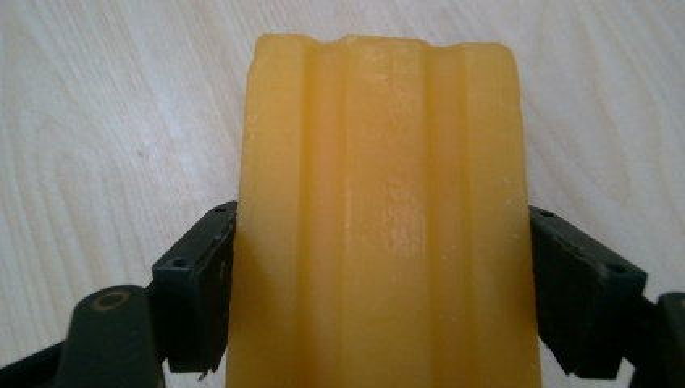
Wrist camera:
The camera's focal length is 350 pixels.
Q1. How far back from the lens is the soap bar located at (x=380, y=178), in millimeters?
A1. 79 mm.

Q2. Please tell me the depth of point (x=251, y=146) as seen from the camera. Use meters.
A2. 0.081 m.

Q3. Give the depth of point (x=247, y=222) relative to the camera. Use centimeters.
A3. 7.9 cm.

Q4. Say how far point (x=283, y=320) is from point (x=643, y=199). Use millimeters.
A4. 131 mm.

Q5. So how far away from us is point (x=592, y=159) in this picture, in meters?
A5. 0.125 m.

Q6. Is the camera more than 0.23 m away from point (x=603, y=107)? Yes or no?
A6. No.

